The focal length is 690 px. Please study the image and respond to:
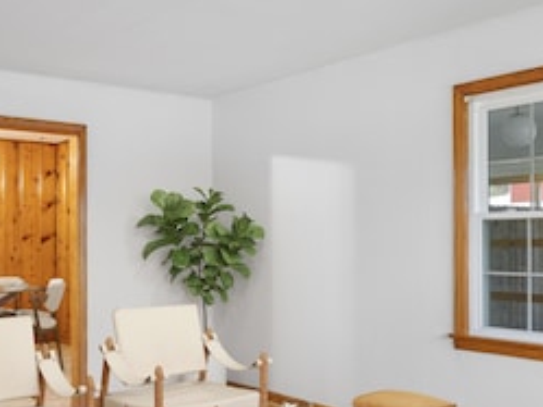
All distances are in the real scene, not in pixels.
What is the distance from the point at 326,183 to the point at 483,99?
4.18ft

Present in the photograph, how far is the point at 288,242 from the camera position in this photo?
5448 mm

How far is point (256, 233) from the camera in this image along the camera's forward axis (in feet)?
18.2

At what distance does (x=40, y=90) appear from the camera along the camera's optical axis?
16.9 ft

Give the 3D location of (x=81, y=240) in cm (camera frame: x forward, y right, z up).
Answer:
(531, -150, -29)

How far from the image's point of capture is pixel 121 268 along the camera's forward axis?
18.1 feet

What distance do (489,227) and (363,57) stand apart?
1481 mm

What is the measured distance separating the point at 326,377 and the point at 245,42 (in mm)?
2428

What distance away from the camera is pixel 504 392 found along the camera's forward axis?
13.3 feet

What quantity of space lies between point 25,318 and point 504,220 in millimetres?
2825

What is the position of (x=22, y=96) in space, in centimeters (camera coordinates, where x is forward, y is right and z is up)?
(505, -184, 78)

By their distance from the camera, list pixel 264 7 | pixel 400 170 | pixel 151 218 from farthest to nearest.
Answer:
1. pixel 151 218
2. pixel 400 170
3. pixel 264 7

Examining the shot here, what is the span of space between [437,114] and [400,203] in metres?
0.60

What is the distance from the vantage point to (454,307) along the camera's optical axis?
4.32 meters

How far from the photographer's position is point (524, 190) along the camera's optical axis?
4214 millimetres

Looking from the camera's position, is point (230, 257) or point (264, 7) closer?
point (264, 7)

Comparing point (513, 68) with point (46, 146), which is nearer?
point (513, 68)

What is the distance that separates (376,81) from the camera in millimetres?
4888

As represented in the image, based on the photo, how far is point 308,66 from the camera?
5.24 meters

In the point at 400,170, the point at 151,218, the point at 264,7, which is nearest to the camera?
the point at 264,7

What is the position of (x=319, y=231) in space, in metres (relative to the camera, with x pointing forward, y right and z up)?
(5.21, 0.34, -0.23)

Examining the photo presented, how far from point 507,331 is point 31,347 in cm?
275

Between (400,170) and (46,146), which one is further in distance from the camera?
(46,146)
